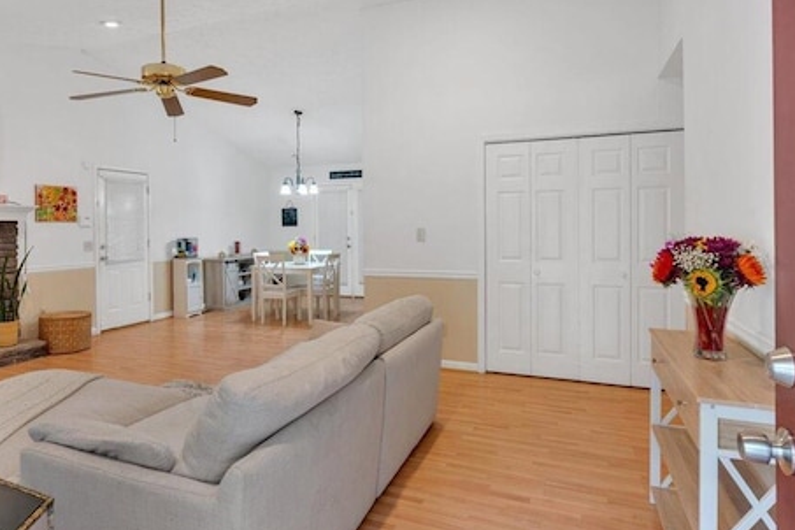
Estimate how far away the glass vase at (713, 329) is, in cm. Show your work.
Opposite edges: (711, 302), (706, 359)
Physical span ≈ 20.0 cm
Span in the image = sqrt((711 - 706)^2 + (359 - 302)^2) = 57 px
Focal length ≈ 530 px
Distance from the camera = focal length * physical span / span in the image = 530 * 20.0 / 57 = 186.0 cm
